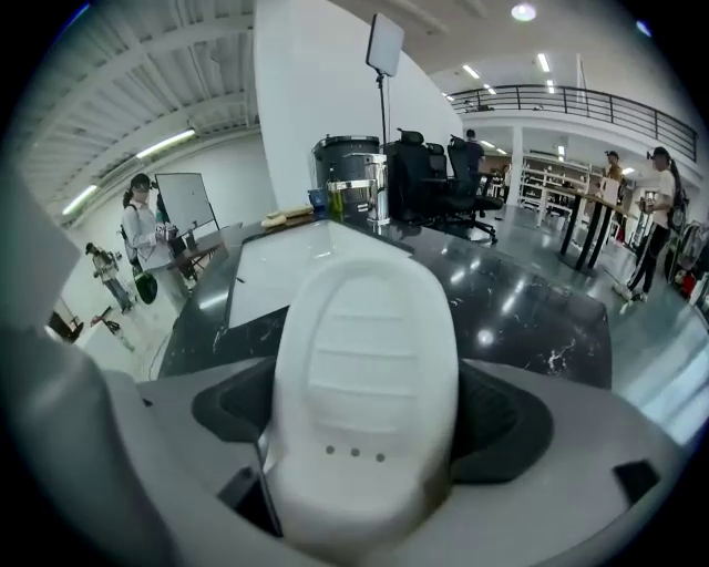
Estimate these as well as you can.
[request] What distance separates the spot at (224, 303) from the camera?
[reply] 8.2 inches
[request] In terms of depth, which comes first from the camera: the spot at (279, 199) or the spot at (393, 178)?
[reply] the spot at (279, 199)
[request] Find the depth of the spot at (489, 261).
[reply] 9.0 inches
[request] how far away is the spot at (235, 333) from the camera in this shot
[reply] 6.3 inches
[request] Which one is closer up, the spot at (336, 198) or the spot at (376, 138)?
[reply] the spot at (336, 198)
[request] What is the distance between the spot at (279, 199) and the spot at (376, 138), measured point to point?
[reply] 39.9 inches
